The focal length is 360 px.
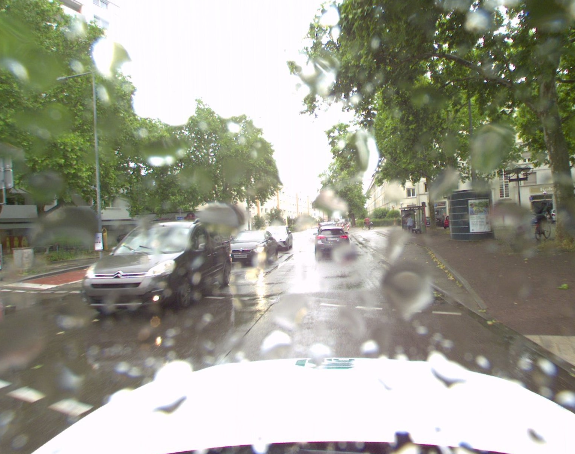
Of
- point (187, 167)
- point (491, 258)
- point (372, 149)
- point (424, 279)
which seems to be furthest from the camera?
point (187, 167)

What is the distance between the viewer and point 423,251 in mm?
16914

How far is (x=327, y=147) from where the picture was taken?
30244 millimetres

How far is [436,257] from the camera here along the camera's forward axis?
1397 centimetres

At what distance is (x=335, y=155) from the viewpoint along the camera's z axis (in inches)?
1030

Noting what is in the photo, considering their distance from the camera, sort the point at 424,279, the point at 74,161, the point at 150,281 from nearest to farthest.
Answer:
1. the point at 150,281
2. the point at 424,279
3. the point at 74,161

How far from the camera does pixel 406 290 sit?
787cm

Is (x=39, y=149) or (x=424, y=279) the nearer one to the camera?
(x=424, y=279)

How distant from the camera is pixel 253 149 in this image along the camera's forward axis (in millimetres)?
45110

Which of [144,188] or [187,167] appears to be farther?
[187,167]

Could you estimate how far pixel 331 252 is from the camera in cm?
1747

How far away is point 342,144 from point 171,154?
92.9 feet

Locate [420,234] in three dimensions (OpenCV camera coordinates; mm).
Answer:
(11171, 625, 29477)

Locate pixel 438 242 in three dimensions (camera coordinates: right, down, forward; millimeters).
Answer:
(8954, 873, 20619)

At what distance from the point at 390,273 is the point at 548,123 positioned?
9.31m

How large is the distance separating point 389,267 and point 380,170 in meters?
25.7

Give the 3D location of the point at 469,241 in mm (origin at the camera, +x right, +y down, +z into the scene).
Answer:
(9539, 756, 18153)

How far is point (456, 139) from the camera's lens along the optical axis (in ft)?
86.3

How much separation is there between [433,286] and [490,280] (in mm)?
1223

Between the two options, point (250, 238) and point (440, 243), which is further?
point (440, 243)

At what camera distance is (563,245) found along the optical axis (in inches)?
491

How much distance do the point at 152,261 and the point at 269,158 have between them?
37.4 meters

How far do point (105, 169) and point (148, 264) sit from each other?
27.3 metres
